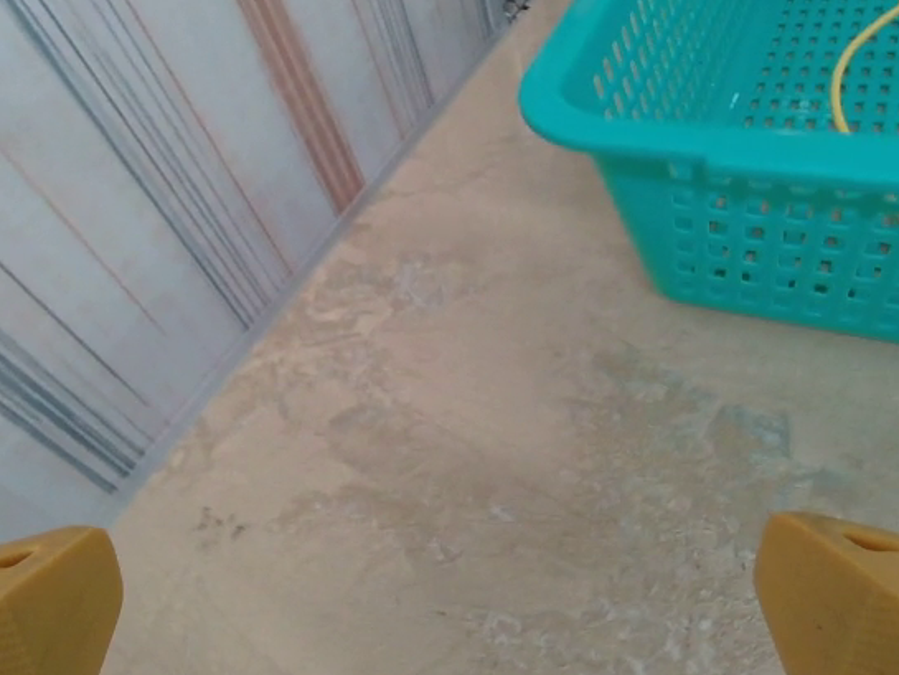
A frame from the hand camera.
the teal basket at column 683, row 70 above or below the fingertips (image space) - Above.
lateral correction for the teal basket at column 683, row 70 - Right by 11.2 cm.
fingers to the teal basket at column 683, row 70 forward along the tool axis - 23.4 cm.
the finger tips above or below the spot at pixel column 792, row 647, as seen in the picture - Above.
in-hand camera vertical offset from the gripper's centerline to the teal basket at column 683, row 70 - Up by 4.4 cm.
